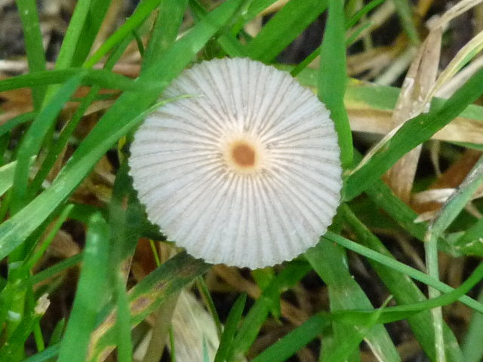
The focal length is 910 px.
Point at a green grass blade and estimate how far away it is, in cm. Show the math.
Position in the image: (73, 123)
Edge pixels: (31, 192), (127, 38)
Size in the image = √((127 − 31)² + (192 − 38)²) = 181 px
Actual size ≈ 1.8 cm
Depth = focal length × actual size / size in the image = 910 × 1.8 / 181 = 9.0 cm
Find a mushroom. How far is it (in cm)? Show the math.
Position in the image: (239, 165)
Edge pixels: (165, 96), (319, 236)
Size in the image = √((319 − 165)² + (236 − 96)²) = 208 px
Actual size ≈ 1.9 cm
Depth = focal length × actual size / size in the image = 910 × 1.9 / 208 = 8.3 cm
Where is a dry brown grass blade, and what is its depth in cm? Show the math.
Position in the image: (413, 108)
Edge pixels: (397, 194), (432, 31)
Size in the image = √((432 − 397)² + (194 − 31)²) = 167 px
Actual size ≈ 1.8 cm
Depth = focal length × actual size / size in the image = 910 × 1.8 / 167 = 9.8 cm
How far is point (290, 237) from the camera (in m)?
0.08
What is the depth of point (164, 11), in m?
0.09
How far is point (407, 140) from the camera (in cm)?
8.9
